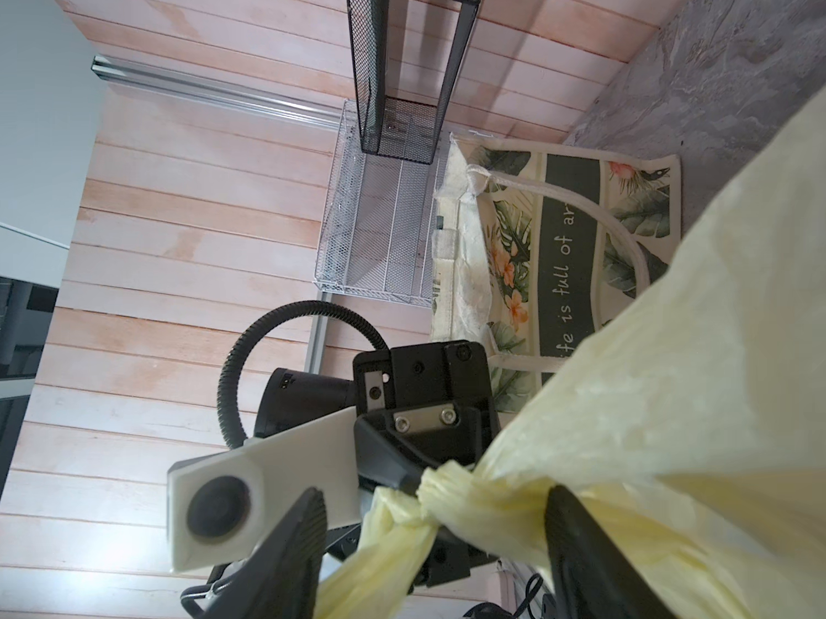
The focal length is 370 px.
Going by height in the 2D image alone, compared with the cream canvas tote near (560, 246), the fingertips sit lower.
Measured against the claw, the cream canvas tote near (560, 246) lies right.
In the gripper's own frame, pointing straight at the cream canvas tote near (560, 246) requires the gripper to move down.
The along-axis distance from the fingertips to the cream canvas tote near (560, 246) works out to 0.329 metres.
